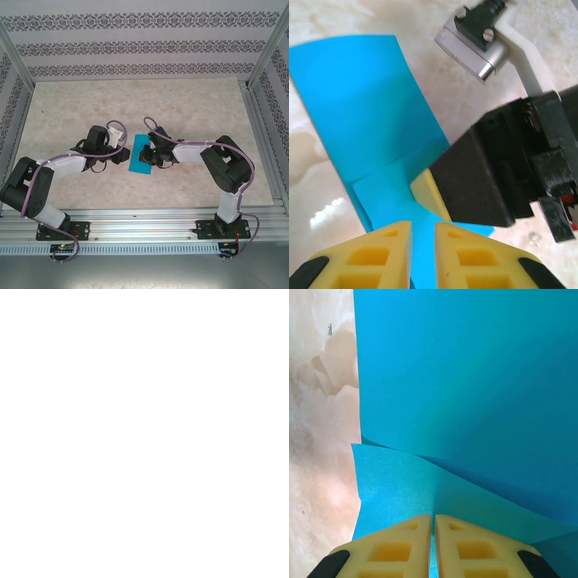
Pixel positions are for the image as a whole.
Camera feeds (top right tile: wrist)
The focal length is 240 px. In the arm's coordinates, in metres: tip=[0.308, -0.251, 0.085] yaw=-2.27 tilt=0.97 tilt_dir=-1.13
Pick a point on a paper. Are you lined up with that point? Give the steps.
Paper: pixel (359, 102)
Where the gripper would land if it went straight down: (365, 236)
Offset right in the picture ~ -0.015 m
Offset up in the picture ~ 0.094 m
Picture right, in the arm's axes = (cos(yaw), sin(yaw)) = (cos(-2.27), sin(-2.27)) = (-0.644, -0.765)
Picture up, in the arm's axes = (-sin(yaw), cos(yaw)) = (0.765, -0.644)
Move = offset right * picture right + offset up * picture up = -0.015 * (-0.644, -0.765) + 0.094 * (0.765, -0.644) = (0.082, -0.049) m
Goal = tip + move = (0.308, -0.251) + (0.082, -0.049) = (0.390, -0.300) m
Distance to move = sqrt(0.082**2 + (-0.049)**2) = 0.096 m
Lined up (within 0.02 m)? 0.096 >= 0.02, so no
